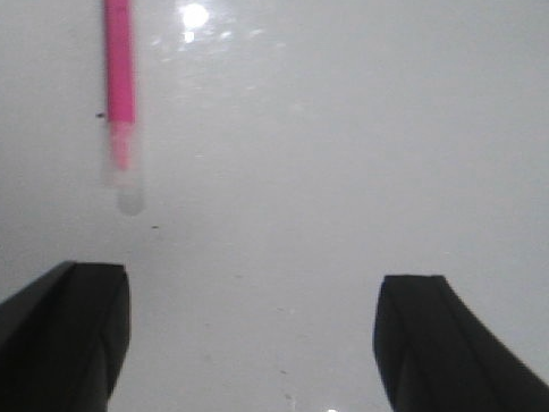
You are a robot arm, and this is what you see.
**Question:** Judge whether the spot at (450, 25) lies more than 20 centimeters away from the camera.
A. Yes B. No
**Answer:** A

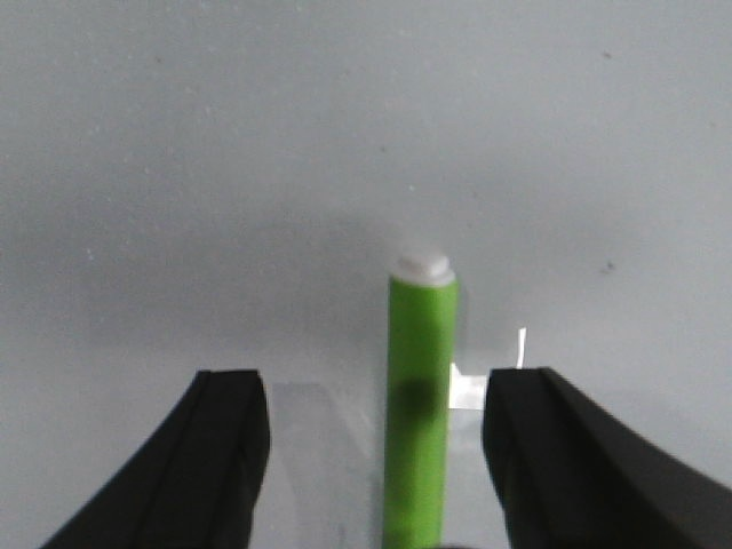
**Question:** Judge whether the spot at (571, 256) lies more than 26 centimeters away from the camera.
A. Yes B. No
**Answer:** B

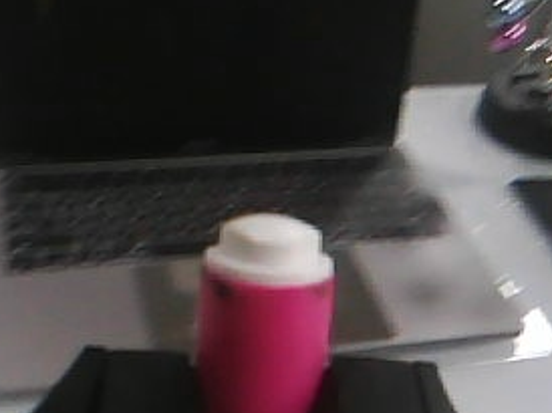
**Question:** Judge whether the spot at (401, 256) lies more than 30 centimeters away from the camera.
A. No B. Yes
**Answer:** B

